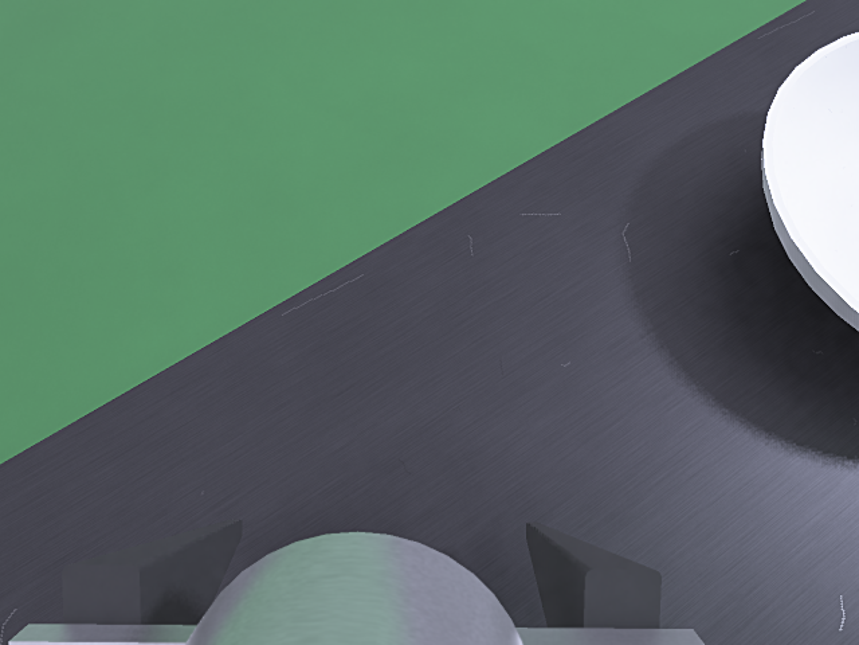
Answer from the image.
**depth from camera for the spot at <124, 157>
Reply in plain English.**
25.1cm from the camera.

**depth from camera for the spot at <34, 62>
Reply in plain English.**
27.7cm from the camera.

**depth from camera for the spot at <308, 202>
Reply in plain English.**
23.8cm from the camera.

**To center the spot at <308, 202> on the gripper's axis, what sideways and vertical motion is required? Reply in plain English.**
Go 3.6cm to the left and 9.9cm up.

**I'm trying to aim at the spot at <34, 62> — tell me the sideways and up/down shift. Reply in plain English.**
That's 17.3cm to the left and 17.0cm up.

